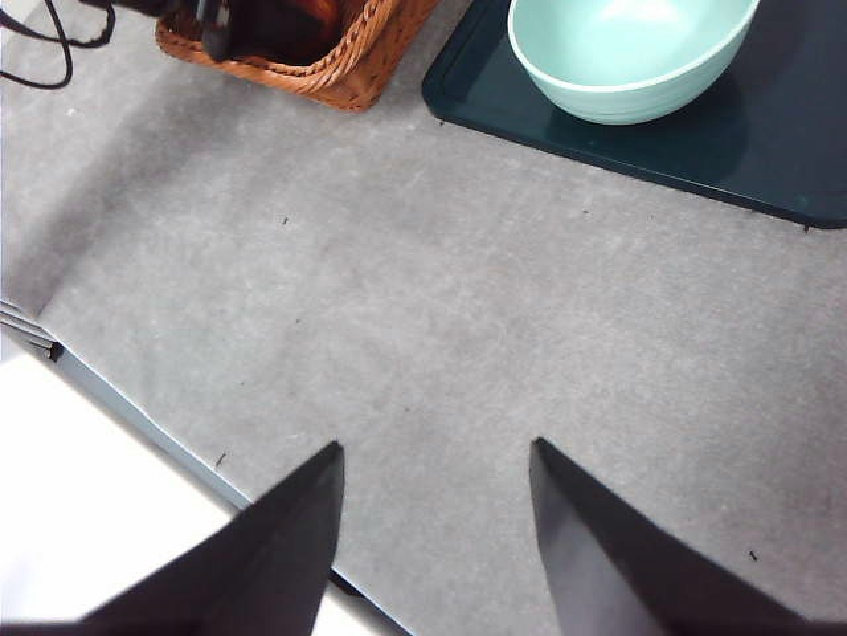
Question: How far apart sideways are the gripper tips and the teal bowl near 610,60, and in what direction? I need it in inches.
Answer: 4.1 inches to the right

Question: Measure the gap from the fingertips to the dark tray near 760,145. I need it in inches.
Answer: Approx. 10.5 inches

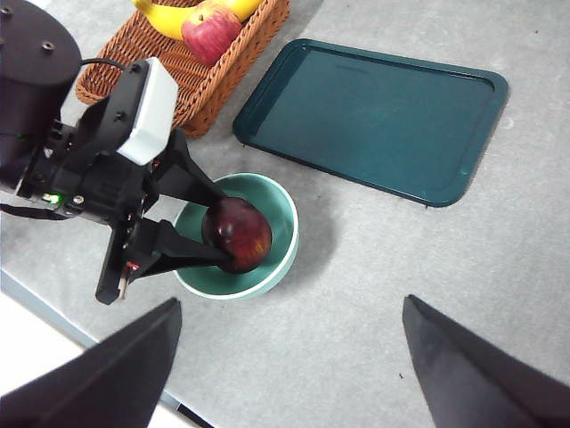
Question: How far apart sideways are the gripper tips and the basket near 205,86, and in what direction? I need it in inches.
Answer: 3.7 inches to the left

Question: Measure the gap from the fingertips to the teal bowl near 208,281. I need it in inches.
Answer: Approx. 10.1 inches

